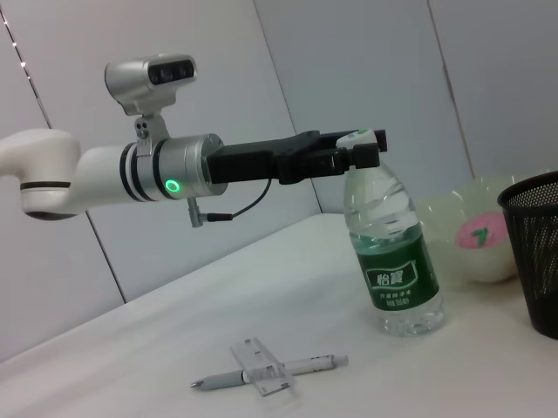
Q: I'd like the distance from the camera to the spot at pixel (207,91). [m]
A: 0.916 m from the camera.
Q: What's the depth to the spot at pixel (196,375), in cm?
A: 51.5 cm.
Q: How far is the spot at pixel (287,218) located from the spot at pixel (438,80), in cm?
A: 42.7 cm
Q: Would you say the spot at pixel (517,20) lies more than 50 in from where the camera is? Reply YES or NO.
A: NO
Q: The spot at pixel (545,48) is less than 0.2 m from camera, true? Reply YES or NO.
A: NO
